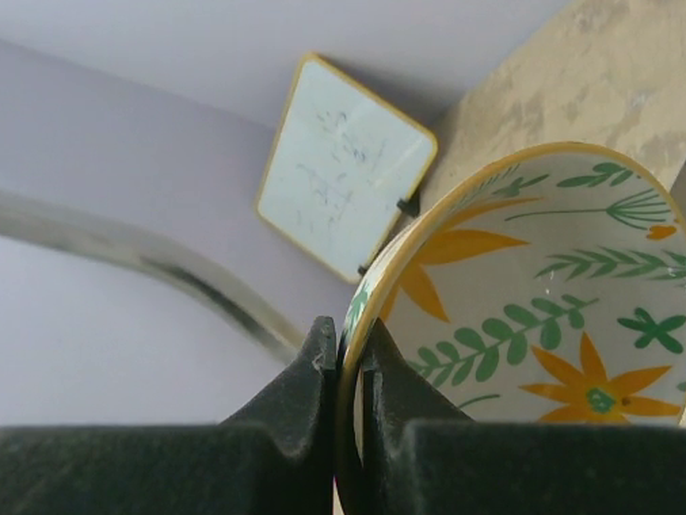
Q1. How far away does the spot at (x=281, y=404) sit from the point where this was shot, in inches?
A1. 3.3 inches.

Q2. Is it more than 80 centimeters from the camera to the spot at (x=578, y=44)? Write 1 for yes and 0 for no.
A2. 0

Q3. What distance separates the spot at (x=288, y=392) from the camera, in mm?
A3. 90 millimeters.

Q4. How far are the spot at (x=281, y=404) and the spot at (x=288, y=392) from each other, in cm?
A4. 0.5 centimeters.

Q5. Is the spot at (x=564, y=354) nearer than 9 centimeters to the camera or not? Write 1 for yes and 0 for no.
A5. 0

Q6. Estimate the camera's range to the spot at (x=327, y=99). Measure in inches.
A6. 27.3 inches.

